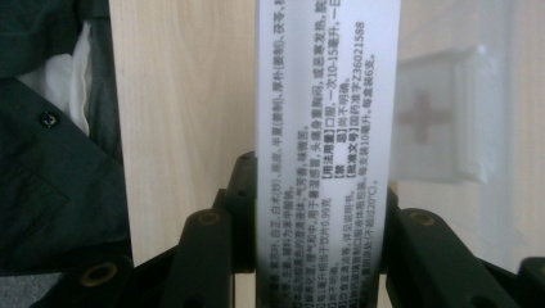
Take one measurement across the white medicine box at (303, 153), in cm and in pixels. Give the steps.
Actual size ~ 3.2 cm
Edges: (256, 153), (389, 154)
Size in the image = sqrt((389 - 256)**2 + (154 - 153)**2) = 133 px
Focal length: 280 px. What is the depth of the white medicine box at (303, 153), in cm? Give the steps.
Depth = focal length * actual size / size in the image = 280 * 3.2 / 133 = 6.7 cm
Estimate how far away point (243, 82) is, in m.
0.212
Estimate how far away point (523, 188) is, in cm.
23.9
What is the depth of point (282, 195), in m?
0.067
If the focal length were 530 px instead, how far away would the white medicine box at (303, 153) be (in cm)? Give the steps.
Depth = focal length * actual size / size in the image = 530 * 3.2 / 133 = 12.8 cm
